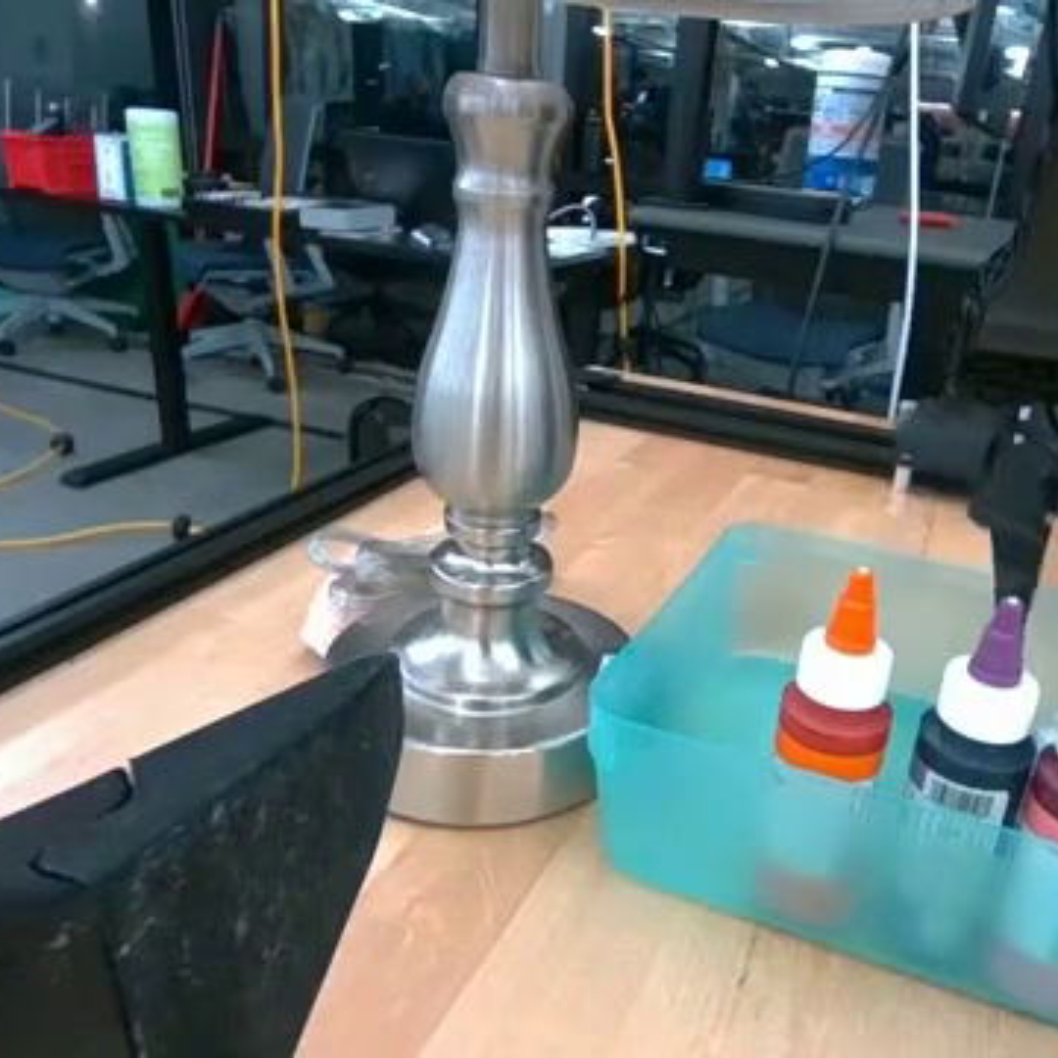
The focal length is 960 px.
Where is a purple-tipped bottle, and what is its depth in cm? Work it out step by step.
Pixel: (971, 765)
Endpoints: (939, 691), (1032, 718)
Size in pixels = √((1032 − 939)² + (718 − 691)²) = 97 px
Physical size ≈ 2.7 cm
Depth = focal length × physical size ÷ size in pixels = 960 × 2.7 ÷ 97 = 26.7 cm
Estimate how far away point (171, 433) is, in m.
2.674
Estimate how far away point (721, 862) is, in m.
0.305
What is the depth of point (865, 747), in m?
0.301
